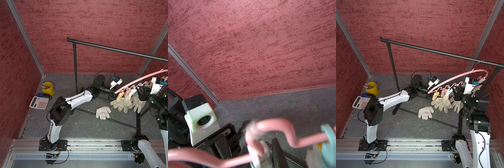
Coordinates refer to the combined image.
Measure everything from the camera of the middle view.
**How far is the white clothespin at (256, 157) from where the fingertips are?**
27 mm from the fingertips.

